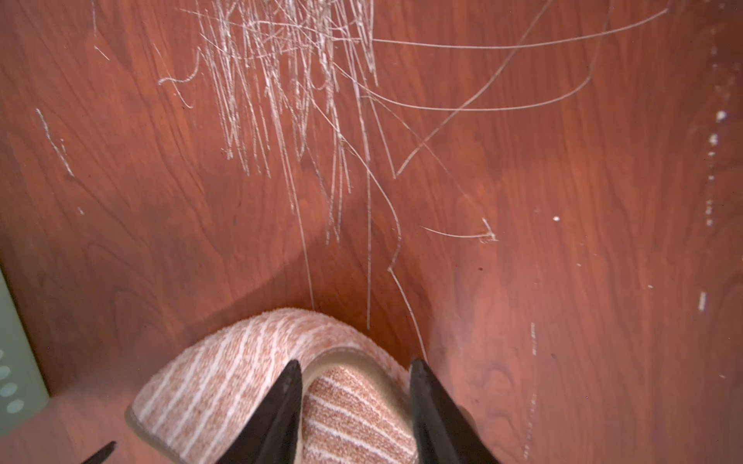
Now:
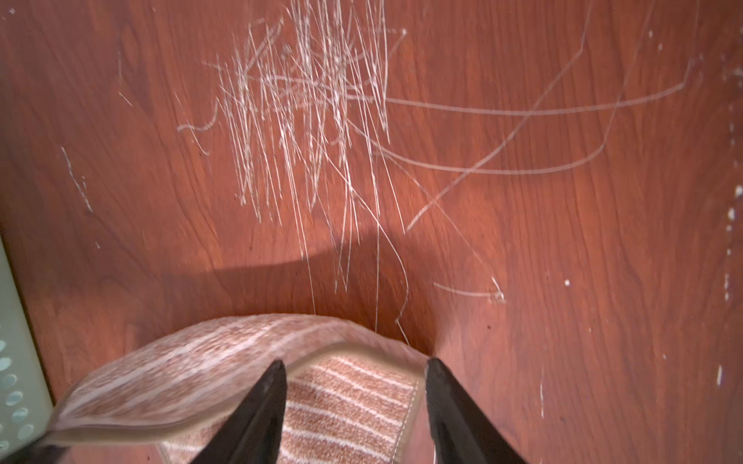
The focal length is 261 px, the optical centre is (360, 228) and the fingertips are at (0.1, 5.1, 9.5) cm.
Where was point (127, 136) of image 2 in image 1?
[106, 93]
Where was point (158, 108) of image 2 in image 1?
[137, 61]
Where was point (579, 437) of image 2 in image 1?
[569, 372]
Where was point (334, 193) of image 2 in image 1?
[323, 141]
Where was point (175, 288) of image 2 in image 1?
[163, 251]
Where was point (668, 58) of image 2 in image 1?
out of view
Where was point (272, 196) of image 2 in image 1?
[259, 148]
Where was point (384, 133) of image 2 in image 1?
[372, 75]
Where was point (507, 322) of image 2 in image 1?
[499, 262]
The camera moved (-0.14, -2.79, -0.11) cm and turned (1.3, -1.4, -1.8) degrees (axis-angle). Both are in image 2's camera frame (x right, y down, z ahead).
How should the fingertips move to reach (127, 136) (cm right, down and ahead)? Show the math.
In image 1: (106, 93)
Lens distortion: small
With the camera's turn undone = (106, 93) rotated by (-1.3, 1.4, 1.8) degrees = (125, 96)
Disparity in y = 96 - 136 = -40 px
Pixels from centre = 96 - 228 = -132 px
Depth = (focal length * move down - pixels from centre * move ahead) / disparity = (261 * (-2.79) - (-132) * (-0.11)) / (-40) = (-728.19 - 14.52) / (-40) = -742.71 / (-40) = 18.6 cm
Right of the camera ~ -16.6 cm
Down from the camera ~ -6.1 cm
From the fingertips = (right, down, depth) - fingertips = (-16.6, -6.1, 18.6) - (0.1, 5.1, 9.5) = (-16.7, -11.2, 9.1) cm
Between the fingers? no
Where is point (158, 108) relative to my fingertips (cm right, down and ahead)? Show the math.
In image 1: (137, 61)
Lens distortion: small
With the camera's turn undone = (137, 61) rotated by (-1.3, 1.4, 1.8) degrees = (156, 66)
Disparity in y = 66 - 108 = -42 px
Pixels from centre = 66 - 228 = -162 px
Depth = (focal length * move down - pixels from centre * move ahead) / disparity = (261 * (-2.79) - (-162) * (-0.11)) / (-42) = (-728.19 - 17.82) / (-42) = -746.01 / (-42) = 17.8 cm
Right of the camera ~ -13.8 cm
Down from the camera ~ -7.7 cm
From the fingertips = (right, down, depth) - fingertips = (-13.8, -7.7, 17.8) - (0.1, 5.1, 9.5) = (-13.9, -12.8, 8.3) cm
Between the fingers? no
